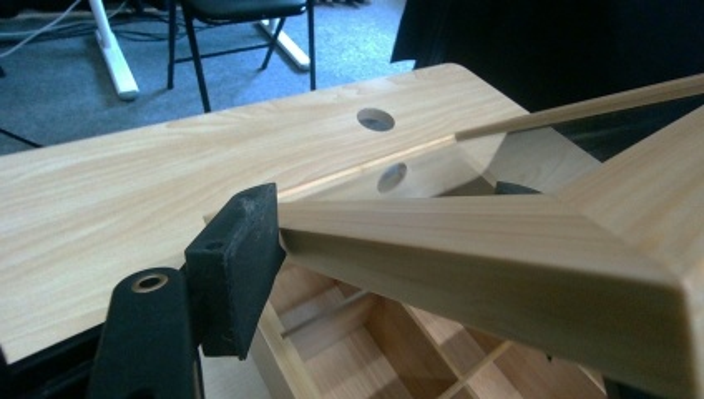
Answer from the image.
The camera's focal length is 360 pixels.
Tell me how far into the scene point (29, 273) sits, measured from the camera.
roughly 26.1 cm
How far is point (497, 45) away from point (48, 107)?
roughly 161.2 cm
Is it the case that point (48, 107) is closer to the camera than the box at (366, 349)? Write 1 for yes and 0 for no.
0
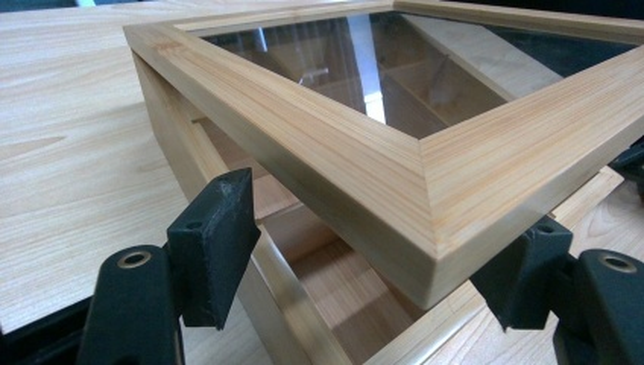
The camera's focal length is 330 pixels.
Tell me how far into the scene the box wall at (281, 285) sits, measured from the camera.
roughly 10.6 cm
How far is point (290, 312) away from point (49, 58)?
roughly 33.8 cm
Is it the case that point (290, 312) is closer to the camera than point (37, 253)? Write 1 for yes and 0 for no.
1
